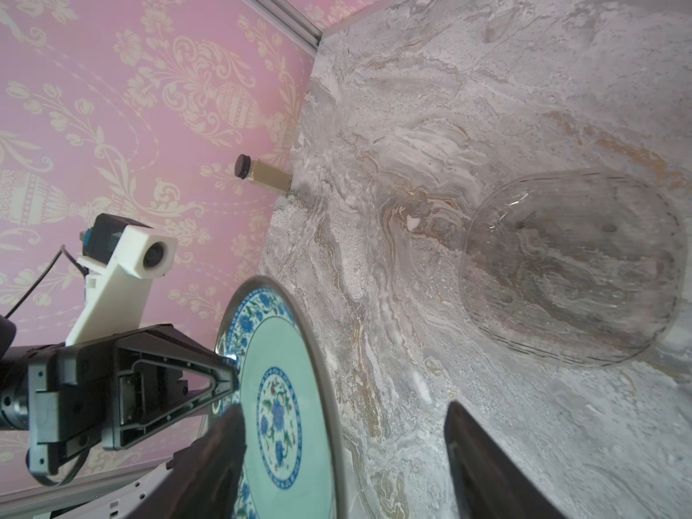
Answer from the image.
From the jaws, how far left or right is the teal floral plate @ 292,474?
2.2 cm left.
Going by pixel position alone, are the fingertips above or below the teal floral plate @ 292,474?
Above.
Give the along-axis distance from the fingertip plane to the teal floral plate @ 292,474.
1.7 cm.
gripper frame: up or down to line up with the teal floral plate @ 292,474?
Down.
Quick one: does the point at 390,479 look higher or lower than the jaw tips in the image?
Lower.
